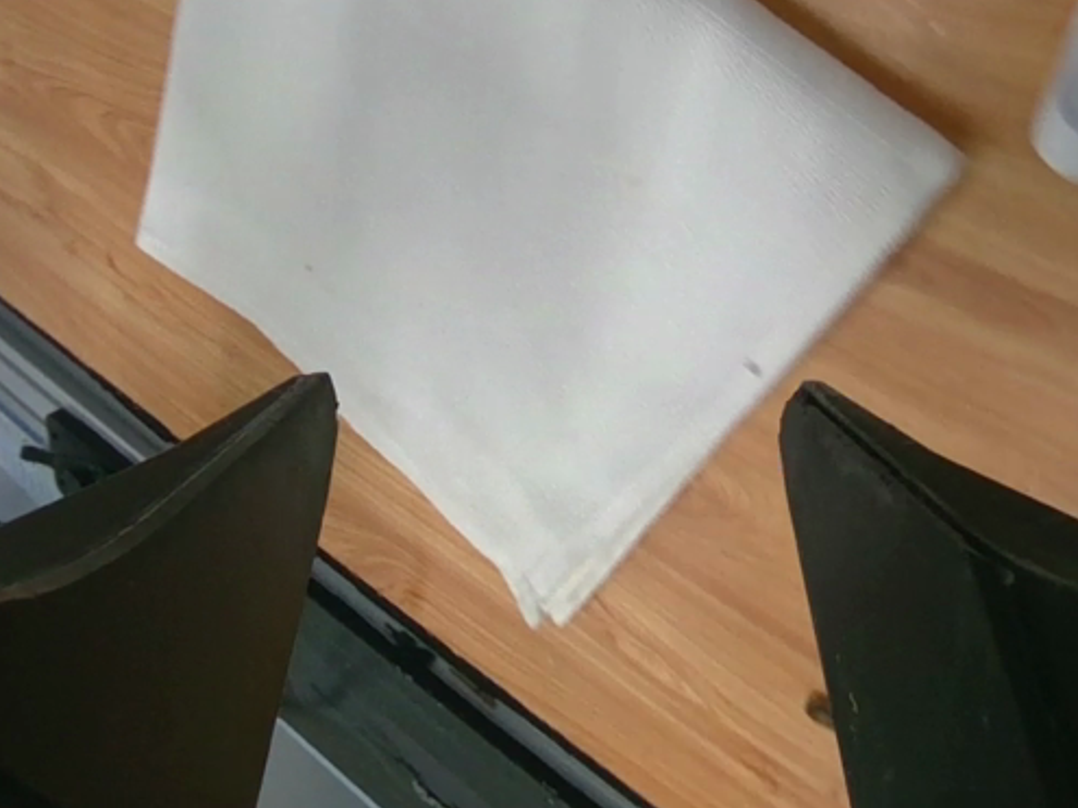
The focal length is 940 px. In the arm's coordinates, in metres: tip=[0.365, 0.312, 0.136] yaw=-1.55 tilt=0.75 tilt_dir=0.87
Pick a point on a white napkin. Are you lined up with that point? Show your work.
White napkin: pixel (532, 184)
Spot straight below the gripper: (827, 200)
Gap right in the picture ~ -0.094 m
Gap up in the picture ~ -0.012 m
Picture right, in the arm's axes = (cos(yaw), sin(yaw)) = (cos(-1.55), sin(-1.55)) = (0.021, -1.000)
Picture up, in the arm's axes = (-sin(yaw), cos(yaw)) = (1.000, 0.021)
Move = gap right * picture right + gap up * picture up = -0.094 * (0.021, -1.000) + (-0.012) * (1.000, 0.021) = (-0.014, 0.094) m
New position = tip + move = (0.365, 0.312) + (-0.014, 0.094) = (0.351, 0.406) m
Length of the move = sqrt((-0.014)**2 + 0.094**2) = 0.095 m
Lined up (within 0.02 m)? 0.095 >= 0.02, so no
